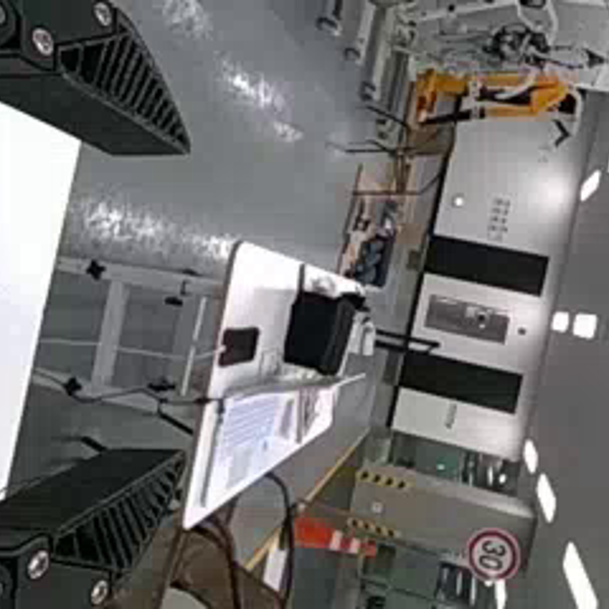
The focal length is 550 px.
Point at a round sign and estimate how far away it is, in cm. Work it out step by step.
Location: (491, 546)
Edge pixels: (468, 554), (518, 554)
Apparent span = 518 - 468 = 50 px
Actual span ~ 42.2 cm
Depth = focal length * actual span / apparent span = 550 * 42.2 / 50 = 464.2 cm
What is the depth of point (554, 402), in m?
8.32
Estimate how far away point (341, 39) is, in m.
3.46
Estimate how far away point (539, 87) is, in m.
5.77
